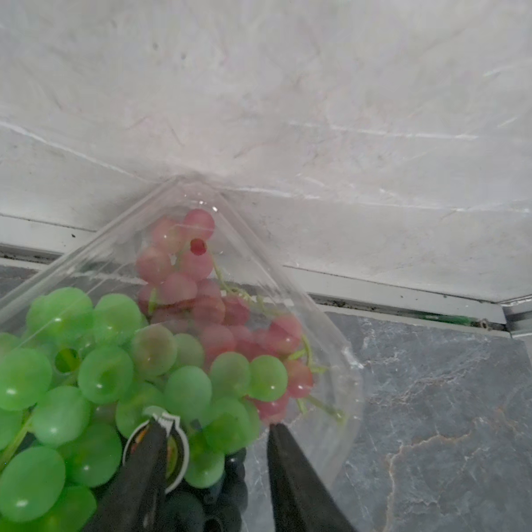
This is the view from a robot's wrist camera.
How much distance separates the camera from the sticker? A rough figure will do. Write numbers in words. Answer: Eight centimetres
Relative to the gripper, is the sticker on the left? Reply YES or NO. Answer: YES
